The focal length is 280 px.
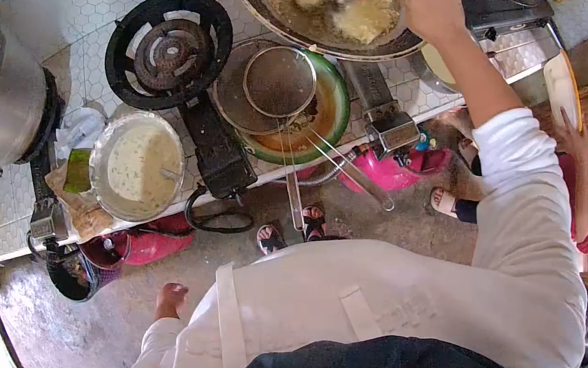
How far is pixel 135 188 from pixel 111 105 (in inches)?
10.28

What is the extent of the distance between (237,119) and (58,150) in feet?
1.78

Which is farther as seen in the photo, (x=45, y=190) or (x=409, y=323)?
(x=45, y=190)

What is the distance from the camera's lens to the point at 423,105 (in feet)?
2.25

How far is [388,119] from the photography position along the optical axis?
1.956ft

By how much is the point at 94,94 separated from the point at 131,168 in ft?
0.94

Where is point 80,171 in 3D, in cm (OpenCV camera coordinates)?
(-54.1, -1.1, 57.4)

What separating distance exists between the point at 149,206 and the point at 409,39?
68.6 centimetres

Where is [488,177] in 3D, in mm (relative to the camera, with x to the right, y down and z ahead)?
(249, 2, 300)

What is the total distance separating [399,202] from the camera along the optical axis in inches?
54.02

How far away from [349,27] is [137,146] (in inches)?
21.42

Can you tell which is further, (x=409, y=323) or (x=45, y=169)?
(x=45, y=169)

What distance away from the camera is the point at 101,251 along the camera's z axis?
0.83m

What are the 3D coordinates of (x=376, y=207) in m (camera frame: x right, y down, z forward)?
(0.413, 0.124, 1.394)

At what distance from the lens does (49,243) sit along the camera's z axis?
1.720 ft

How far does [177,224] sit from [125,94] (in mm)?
538

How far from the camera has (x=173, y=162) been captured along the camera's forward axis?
587 mm

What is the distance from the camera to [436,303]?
7.80 inches

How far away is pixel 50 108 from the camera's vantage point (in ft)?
1.69

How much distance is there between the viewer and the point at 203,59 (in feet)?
1.94
